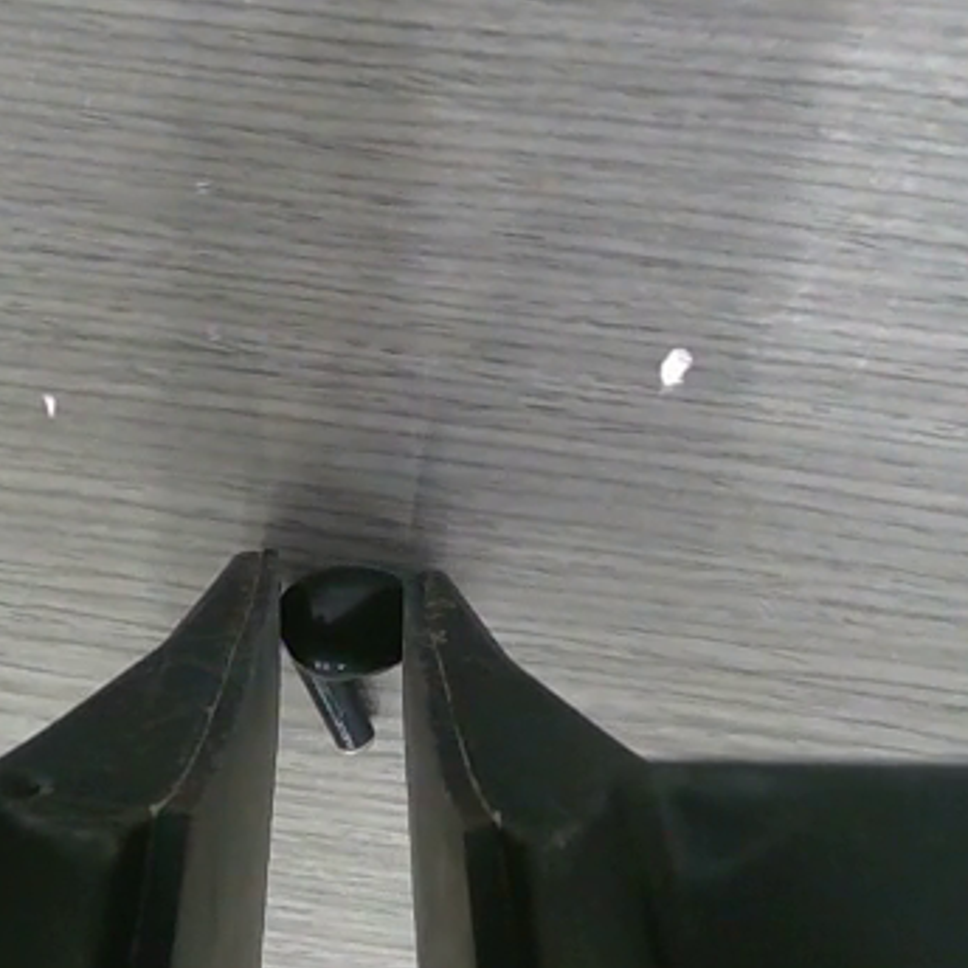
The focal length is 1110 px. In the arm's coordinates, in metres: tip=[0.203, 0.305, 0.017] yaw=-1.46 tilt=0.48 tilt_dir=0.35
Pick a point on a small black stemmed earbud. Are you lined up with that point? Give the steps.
Small black stemmed earbud: pixel (341, 612)
Spot straight below the gripper: (340, 601)
Offset right in the image: about 0.001 m
Offset up in the image: about 0.000 m
Image right, in the arm's axes = (cos(yaw), sin(yaw)) = (cos(-1.46), sin(-1.46)) = (0.111, -0.994)
Image up, in the arm's axes = (-sin(yaw), cos(yaw)) = (0.994, 0.111)
Move = offset right * image right + offset up * image up = 0.001 * (0.111, -0.994) + 0.000 * (0.994, 0.111) = (0.000, -0.001) m
Goal = tip + move = (0.203, 0.305) + (0.000, -0.001) = (0.203, 0.304) m
Distance to move = sqrt(0.000^2 + (-0.001)^2) = 0.001 m
Lined up (within 0.02 m)? 0.001 < 0.02, so yes
